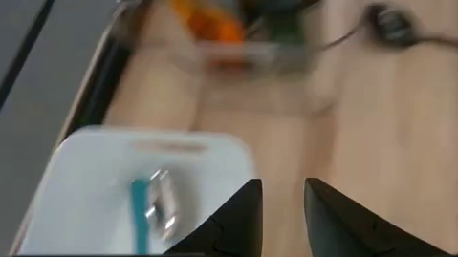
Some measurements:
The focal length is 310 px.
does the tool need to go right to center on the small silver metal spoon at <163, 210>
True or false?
False
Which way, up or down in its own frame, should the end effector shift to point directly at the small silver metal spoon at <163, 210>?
Down
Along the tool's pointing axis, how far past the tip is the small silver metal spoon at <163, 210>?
12.6 centimeters
